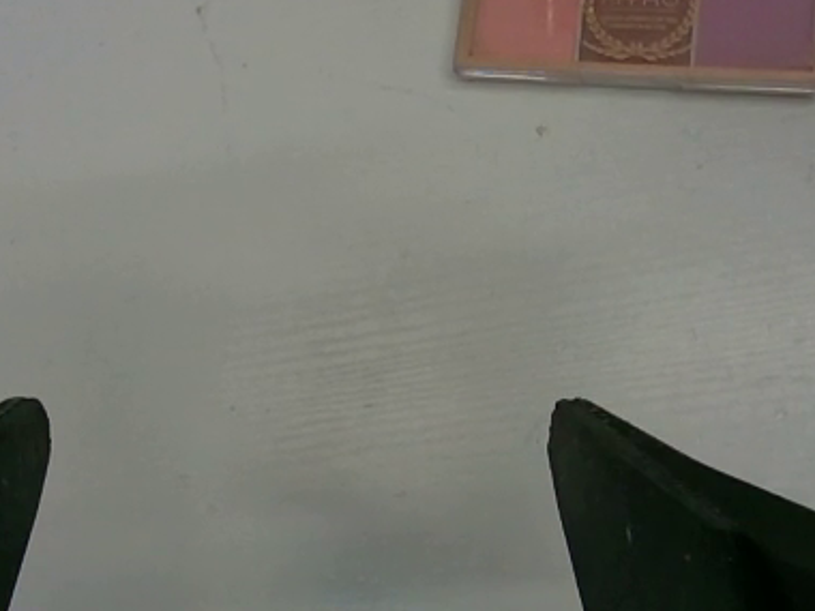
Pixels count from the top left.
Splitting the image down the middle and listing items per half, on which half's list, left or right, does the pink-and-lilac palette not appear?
Left

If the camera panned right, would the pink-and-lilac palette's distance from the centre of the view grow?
No

